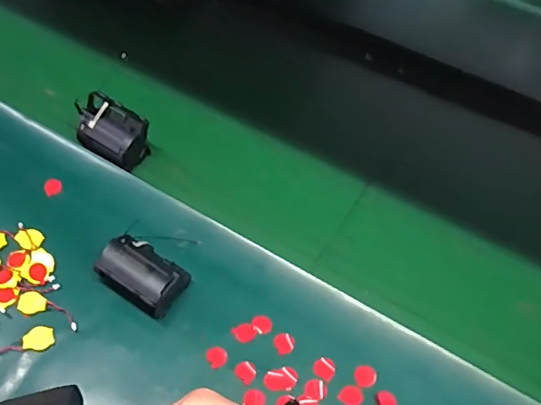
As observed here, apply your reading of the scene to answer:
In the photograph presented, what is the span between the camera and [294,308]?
16.74 inches

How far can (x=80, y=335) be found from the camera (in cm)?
38.3

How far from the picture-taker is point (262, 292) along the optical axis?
430 mm

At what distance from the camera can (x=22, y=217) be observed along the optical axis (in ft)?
1.443

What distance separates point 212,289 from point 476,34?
57.4cm

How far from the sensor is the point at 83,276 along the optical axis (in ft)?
1.356

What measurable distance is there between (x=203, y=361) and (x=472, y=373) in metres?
0.205

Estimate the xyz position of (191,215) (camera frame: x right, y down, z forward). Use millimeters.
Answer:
(-74, 14, 464)

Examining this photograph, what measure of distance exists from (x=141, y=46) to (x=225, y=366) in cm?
44.9

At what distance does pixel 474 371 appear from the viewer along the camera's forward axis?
0.410 metres

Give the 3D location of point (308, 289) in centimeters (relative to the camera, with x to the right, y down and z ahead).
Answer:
(2.9, 7.6, 43.7)

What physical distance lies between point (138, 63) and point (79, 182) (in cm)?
25.6

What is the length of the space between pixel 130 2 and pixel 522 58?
0.529 meters

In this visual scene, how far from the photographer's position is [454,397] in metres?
0.397

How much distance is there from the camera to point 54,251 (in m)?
0.427

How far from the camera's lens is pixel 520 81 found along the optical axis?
81.9cm

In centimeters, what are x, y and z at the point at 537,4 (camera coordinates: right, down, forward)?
(33.1, -24.2, 78.9)

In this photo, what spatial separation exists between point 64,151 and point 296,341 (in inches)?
11.05
